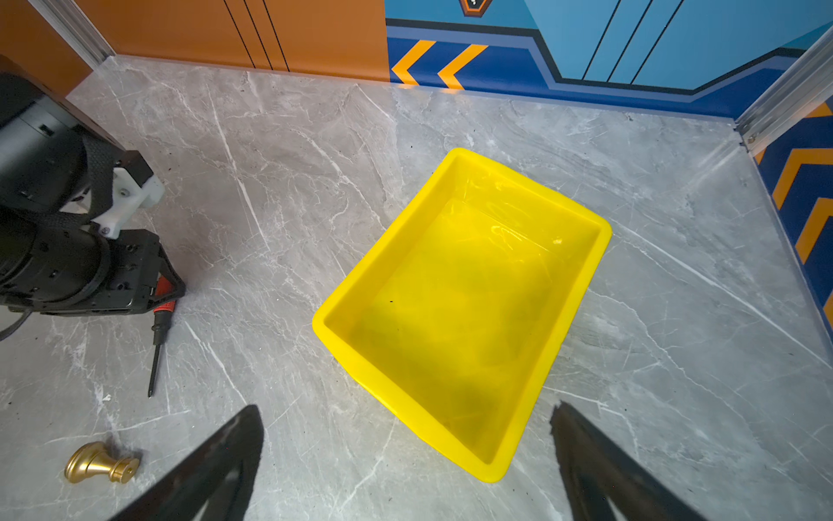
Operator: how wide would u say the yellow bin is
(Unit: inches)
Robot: About 7.0 in, judging by the image.
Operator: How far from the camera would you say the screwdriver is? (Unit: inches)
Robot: Estimated at 12.7 in.
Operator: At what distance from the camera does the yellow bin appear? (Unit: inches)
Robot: Somewhere near 12.4 in.
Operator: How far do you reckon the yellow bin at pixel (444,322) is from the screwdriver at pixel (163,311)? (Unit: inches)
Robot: 12.1 in
